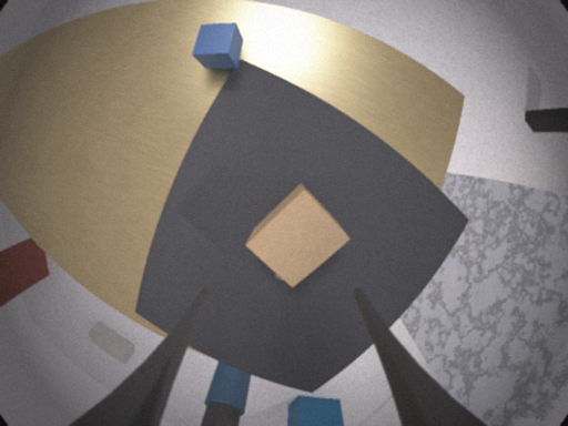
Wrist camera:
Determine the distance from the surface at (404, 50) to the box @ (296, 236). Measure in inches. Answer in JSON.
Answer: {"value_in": 56.3}
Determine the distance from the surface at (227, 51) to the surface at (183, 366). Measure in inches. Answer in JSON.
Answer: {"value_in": 91.5}
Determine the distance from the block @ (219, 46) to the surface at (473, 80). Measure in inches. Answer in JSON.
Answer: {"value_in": 69.2}
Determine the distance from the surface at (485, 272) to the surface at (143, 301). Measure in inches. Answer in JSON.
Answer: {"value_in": 28.6}
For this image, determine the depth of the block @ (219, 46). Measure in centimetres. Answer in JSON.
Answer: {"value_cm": 15.4}
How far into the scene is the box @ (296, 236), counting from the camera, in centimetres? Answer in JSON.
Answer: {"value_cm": 18.0}
